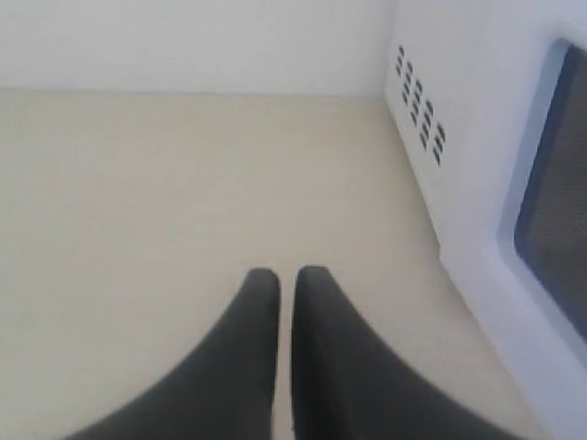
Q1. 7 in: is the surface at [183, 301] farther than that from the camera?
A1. Yep

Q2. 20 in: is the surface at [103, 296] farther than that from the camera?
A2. Nope

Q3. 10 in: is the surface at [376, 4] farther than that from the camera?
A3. Yep

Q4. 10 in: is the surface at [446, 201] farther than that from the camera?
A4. Yep

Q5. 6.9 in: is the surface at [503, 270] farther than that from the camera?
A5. Yep

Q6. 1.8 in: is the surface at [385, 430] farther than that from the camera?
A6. Yep

